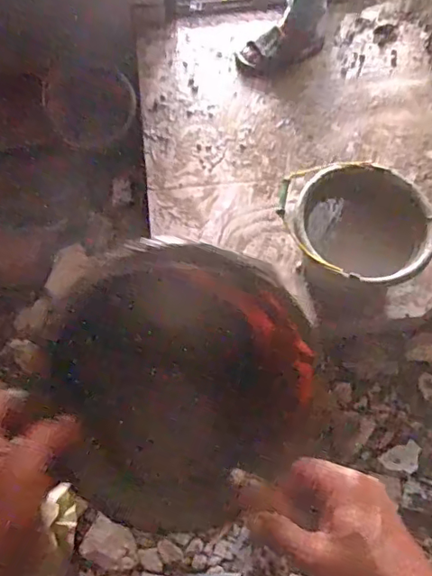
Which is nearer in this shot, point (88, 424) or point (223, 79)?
point (88, 424)

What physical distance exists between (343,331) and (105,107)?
0.84 meters

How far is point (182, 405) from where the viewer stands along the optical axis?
18.43 inches

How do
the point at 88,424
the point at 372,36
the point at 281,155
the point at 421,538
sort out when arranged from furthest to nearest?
the point at 372,36 → the point at 281,155 → the point at 421,538 → the point at 88,424

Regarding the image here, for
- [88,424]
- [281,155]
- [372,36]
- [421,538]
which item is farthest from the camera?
[372,36]

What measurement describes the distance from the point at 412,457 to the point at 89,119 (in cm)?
115.7

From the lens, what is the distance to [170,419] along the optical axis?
465 millimetres

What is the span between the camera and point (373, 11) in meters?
1.64

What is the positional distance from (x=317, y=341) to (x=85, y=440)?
3.049ft

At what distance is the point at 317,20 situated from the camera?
148.2 cm

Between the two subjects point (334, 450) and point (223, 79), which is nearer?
point (334, 450)

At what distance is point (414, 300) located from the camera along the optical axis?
127.4 centimetres

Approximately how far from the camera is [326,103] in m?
1.53

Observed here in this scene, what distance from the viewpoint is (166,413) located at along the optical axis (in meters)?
0.46

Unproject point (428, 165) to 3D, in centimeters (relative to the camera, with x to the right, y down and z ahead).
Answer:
(54.0, -30.9, 143.3)

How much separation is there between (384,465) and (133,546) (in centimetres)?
62.5

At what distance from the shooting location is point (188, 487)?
0.47m

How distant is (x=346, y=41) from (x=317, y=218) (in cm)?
69.8

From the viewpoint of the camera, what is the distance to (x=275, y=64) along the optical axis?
5.104 ft

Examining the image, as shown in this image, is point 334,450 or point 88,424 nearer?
point 88,424

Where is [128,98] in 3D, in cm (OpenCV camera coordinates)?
(-24.4, -52.1, 151.6)

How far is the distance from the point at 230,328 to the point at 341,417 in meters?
0.93

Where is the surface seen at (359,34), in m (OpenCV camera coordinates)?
(0.402, -0.713, 1.605)
